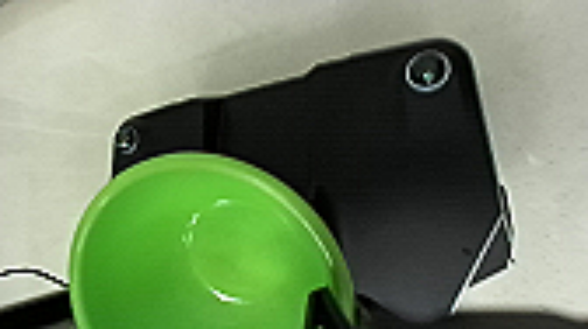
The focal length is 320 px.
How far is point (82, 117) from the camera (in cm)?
110.3
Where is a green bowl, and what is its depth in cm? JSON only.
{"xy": [204, 250], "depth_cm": 18.4}
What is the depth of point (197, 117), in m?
0.571
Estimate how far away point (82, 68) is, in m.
1.115
